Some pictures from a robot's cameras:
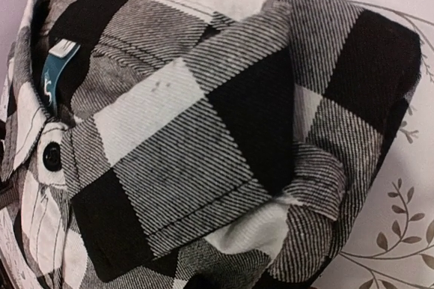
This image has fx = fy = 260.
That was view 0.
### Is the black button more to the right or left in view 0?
left

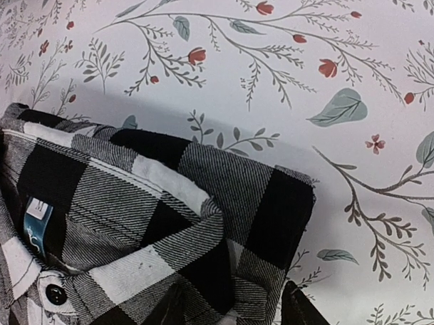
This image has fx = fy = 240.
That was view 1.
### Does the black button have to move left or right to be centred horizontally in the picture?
right

